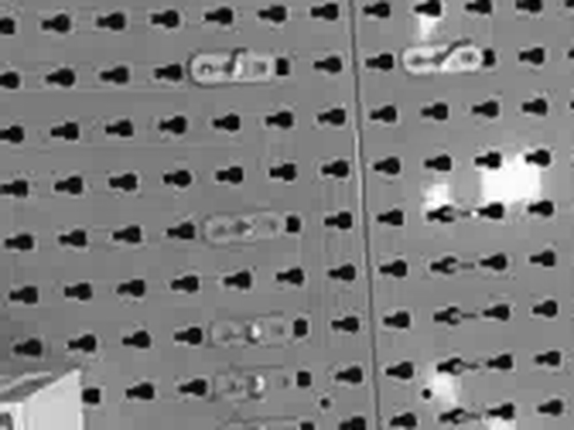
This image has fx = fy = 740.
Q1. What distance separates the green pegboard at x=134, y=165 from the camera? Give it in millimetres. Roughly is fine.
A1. 718 millimetres

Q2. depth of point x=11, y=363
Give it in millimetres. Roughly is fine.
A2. 714 millimetres

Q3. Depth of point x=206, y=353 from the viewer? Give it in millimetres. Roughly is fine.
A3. 711 millimetres

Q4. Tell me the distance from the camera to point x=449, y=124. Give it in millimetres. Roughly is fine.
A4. 714 millimetres

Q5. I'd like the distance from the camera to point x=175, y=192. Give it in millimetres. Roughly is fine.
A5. 715 millimetres

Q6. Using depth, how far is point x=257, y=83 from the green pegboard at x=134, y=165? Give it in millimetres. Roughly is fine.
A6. 139 millimetres

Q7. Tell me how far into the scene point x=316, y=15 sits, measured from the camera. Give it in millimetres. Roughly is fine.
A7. 737 millimetres

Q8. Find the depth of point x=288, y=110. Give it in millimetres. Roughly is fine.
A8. 716 millimetres

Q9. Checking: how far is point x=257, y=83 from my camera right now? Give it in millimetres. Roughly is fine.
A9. 718 millimetres

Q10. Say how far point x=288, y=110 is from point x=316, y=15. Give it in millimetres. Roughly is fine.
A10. 102 millimetres

